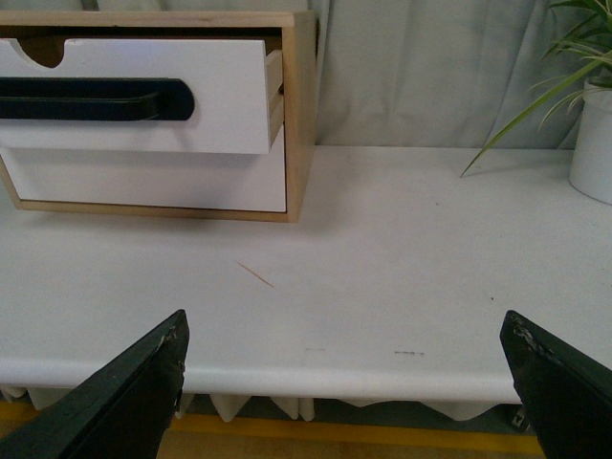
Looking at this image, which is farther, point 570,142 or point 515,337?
point 570,142

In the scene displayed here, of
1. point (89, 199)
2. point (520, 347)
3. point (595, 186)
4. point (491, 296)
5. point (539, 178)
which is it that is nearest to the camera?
point (520, 347)

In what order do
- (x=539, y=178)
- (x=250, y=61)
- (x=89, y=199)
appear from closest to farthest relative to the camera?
(x=250, y=61), (x=89, y=199), (x=539, y=178)

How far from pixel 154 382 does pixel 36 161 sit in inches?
17.71

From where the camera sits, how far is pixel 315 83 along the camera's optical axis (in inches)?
21.76

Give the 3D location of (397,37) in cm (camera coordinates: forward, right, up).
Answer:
(55.5, 13.3, 28.9)

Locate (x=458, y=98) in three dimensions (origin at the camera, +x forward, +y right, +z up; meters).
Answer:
(0.606, 0.244, 0.217)

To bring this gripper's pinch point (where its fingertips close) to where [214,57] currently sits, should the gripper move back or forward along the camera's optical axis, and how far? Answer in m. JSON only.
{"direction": "forward", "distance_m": 0.157}

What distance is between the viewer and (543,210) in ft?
1.54

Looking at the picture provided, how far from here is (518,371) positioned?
9.2 centimetres

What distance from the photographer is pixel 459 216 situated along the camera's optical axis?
45.5cm

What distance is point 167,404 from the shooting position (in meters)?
0.09

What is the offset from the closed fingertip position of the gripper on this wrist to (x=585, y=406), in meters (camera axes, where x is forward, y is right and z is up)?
(-0.027, 0.047, -0.011)

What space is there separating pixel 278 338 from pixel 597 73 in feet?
1.72

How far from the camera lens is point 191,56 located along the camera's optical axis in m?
0.26

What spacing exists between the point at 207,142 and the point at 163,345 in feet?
0.75

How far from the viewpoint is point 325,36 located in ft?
1.82

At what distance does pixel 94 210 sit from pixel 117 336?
0.22 m

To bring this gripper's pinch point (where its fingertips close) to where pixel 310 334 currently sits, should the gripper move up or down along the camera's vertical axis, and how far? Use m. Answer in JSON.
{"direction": "down", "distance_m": 0.055}

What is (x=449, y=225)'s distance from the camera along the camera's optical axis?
0.44 m

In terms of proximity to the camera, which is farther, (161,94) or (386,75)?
(386,75)

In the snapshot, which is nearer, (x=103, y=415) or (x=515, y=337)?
(x=103, y=415)

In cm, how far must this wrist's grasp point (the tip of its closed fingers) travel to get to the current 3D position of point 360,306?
22.7

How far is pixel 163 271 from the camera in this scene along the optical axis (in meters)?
0.36

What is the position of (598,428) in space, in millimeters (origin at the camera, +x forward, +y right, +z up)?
(71, 55, -37)

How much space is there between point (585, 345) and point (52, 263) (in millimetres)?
475

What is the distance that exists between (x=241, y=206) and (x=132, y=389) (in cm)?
36.3
